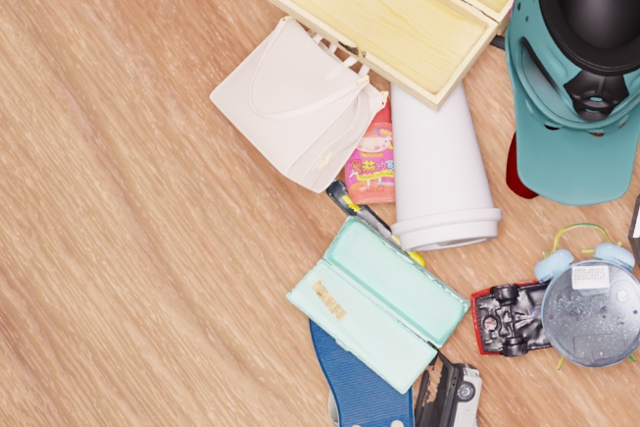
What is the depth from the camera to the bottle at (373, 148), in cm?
110.2
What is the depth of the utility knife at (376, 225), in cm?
112.0
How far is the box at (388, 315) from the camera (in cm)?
107.9
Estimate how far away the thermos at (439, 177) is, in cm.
105.8
